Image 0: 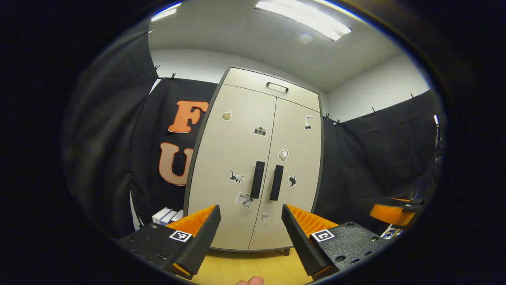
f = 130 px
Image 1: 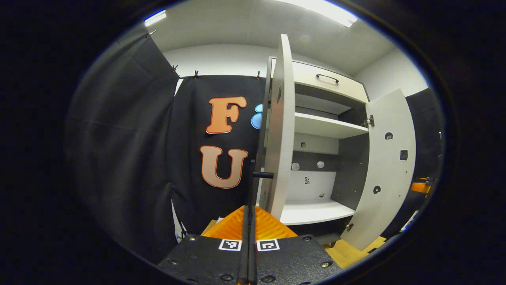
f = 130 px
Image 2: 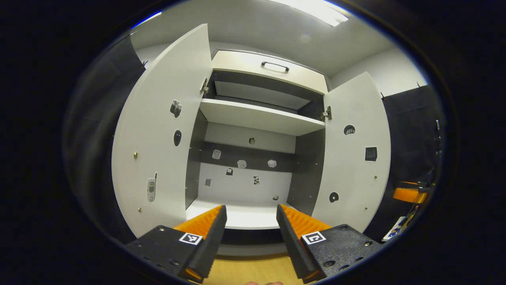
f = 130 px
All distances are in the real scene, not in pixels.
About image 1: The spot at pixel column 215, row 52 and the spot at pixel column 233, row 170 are 1.08m apart.
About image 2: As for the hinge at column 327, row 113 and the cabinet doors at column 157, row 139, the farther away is the hinge.
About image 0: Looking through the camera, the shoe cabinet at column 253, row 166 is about 0.45m away.
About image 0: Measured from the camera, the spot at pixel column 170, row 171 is 0.75m away.
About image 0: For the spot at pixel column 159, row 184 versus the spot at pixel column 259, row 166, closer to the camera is the spot at pixel column 259, row 166.
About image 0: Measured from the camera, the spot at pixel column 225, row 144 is 0.45m away.
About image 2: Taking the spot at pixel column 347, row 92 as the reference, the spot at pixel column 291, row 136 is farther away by 0.40m.
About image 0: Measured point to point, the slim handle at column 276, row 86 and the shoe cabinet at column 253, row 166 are 0.45m apart.
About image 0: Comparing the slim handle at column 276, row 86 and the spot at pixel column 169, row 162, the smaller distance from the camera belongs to the slim handle at column 276, row 86.
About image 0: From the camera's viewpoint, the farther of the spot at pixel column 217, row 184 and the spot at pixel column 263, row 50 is the spot at pixel column 263, row 50.
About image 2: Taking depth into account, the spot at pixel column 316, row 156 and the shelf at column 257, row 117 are 0.31m apart.
